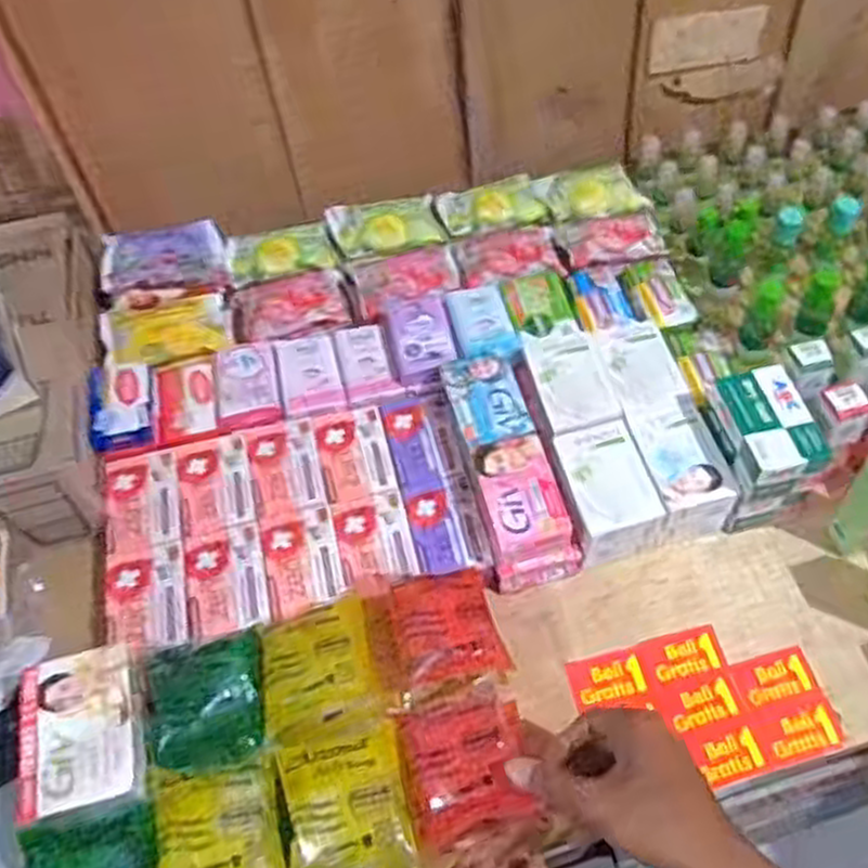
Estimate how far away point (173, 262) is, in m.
0.79
